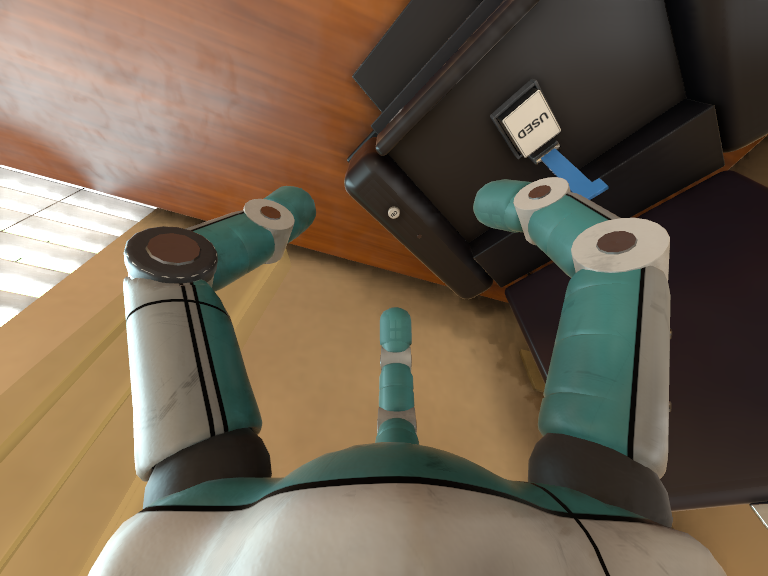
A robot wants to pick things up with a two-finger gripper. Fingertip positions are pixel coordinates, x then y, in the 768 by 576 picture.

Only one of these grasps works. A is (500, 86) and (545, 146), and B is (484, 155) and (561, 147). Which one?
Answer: A

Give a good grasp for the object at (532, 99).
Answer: [[494, 145], [552, 98]]

